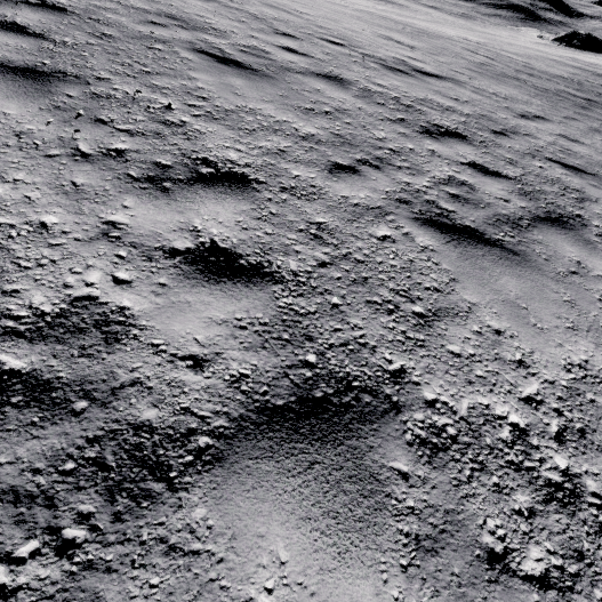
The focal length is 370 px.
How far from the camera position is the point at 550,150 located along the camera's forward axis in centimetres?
619

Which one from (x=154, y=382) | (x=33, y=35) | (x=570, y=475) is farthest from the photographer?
(x=33, y=35)

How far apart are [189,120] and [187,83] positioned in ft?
3.12

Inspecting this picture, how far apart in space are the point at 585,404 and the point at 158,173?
139 inches

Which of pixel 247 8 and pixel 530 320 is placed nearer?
pixel 530 320

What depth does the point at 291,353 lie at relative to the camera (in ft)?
6.92

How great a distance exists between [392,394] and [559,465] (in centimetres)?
101

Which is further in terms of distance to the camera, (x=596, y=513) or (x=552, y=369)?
(x=552, y=369)

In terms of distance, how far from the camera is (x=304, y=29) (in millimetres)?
7861

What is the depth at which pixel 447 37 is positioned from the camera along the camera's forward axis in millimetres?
14653

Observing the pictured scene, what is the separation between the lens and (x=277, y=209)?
2996mm

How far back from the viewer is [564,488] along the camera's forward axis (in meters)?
1.96

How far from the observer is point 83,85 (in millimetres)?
3583

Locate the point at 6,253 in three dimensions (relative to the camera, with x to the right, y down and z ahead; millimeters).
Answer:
(-1633, -273, 2094)

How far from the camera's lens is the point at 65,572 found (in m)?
1.31

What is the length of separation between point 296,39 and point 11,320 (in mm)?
7527

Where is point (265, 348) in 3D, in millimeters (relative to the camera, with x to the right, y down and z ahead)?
(-196, 265, 2089)

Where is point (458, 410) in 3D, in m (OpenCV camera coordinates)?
(0.92, 0.63, 2.12)

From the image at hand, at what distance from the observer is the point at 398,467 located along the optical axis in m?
1.82

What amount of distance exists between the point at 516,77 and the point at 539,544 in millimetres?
13487

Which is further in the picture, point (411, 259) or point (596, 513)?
point (411, 259)

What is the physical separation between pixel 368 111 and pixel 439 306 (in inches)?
149

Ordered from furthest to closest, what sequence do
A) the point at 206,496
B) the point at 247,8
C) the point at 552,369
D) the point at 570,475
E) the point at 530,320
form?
the point at 247,8 > the point at 530,320 > the point at 552,369 > the point at 570,475 > the point at 206,496
